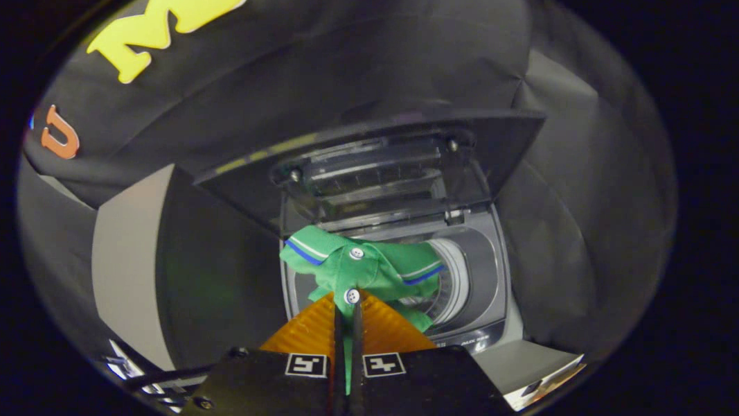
(1) Please compute the straight-line distance between the spot at (225, 243) and the green shirt at (363, 272).
Solution: approx. 24.4 centimeters
(2) I want to know how far the lid at (385, 161) is from the camera.
Solution: approx. 20.8 centimeters
(3) how far away is the green shirt at (363, 272) from the camera in this shot
Solution: approx. 14.7 centimeters
(4) How far away does the spot at (259, 68) sit from the point where this was shot?
Solution: approx. 39.3 centimeters
